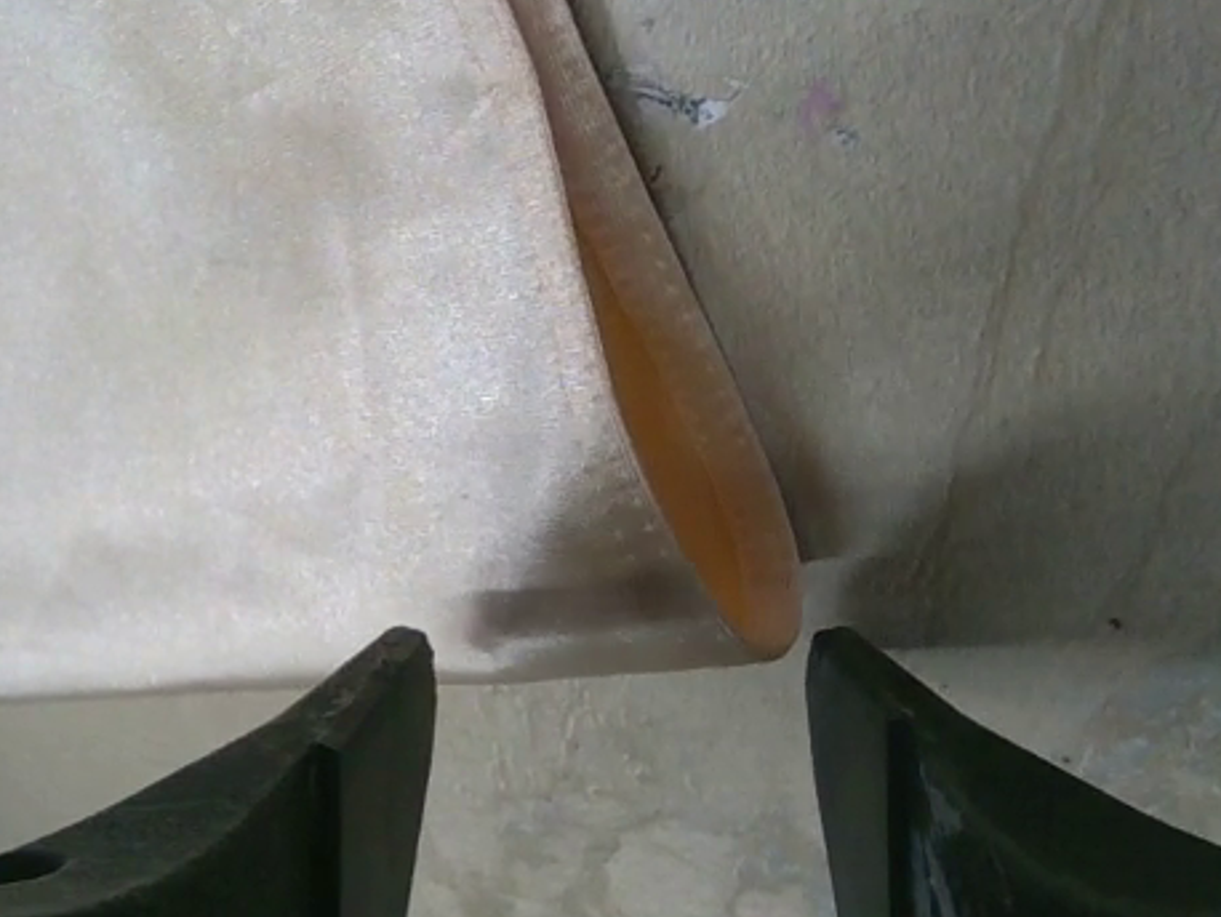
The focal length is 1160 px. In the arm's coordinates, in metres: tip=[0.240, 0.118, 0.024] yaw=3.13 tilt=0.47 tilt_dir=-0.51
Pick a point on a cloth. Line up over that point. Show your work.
Cloth: at (97, 342)
Where the gripper would land: (629, 636)
Gap right in the image ~ -0.091 m
Gap up in the image ~ 0.019 m
Image right, in the arm's axes = (cos(yaw), sin(yaw)) = (cos(3.13), sin(3.13)) = (-1.000, 0.012)
Image up, in the arm's axes = (-sin(yaw), cos(yaw)) = (-0.012, -1.000)
Move = gap right * image right + gap up * image up = -0.091 * (-1.000, 0.012) + 0.019 * (-0.012, -1.000) = (0.091, -0.020) m
Target = tip + move = (0.240, 0.118) + (0.091, -0.020) = (0.331, 0.098) m
Distance to move = sqrt(0.091**2 + (-0.020)**2) = 0.093 m
Lined up to begin with (within 0.02 m)? 0.093 >= 0.02, so no
